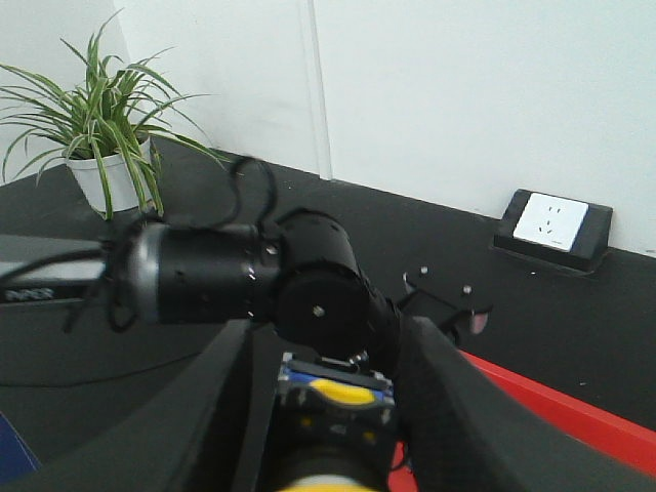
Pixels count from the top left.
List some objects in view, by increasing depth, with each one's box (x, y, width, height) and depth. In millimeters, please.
1. red tray: [389, 353, 267, 139]; 487 mm
2. black power outlet box: [493, 190, 120, 83]; 749 mm
3. potted spider plant: [0, 12, 228, 207]; 999 mm

